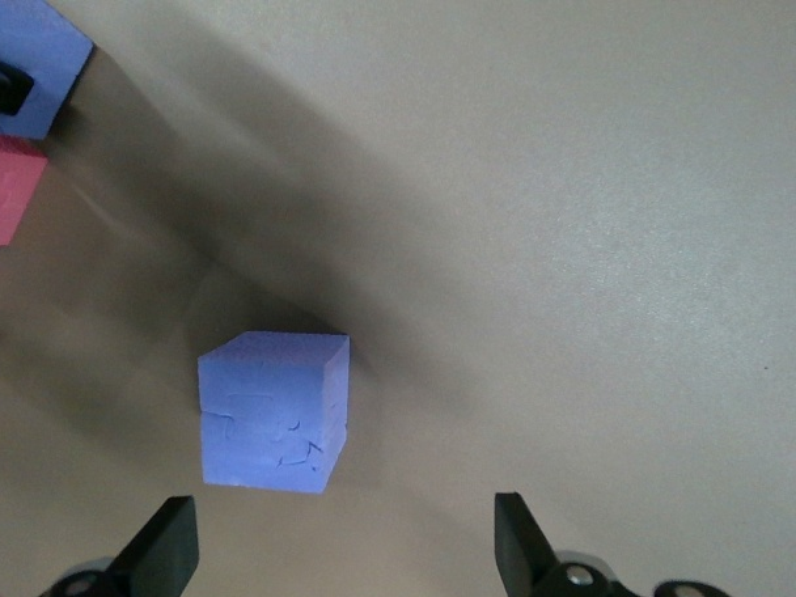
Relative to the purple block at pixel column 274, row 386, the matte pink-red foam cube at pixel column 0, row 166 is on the left in the image.
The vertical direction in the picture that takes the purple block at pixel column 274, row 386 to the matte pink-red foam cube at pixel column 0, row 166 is up.
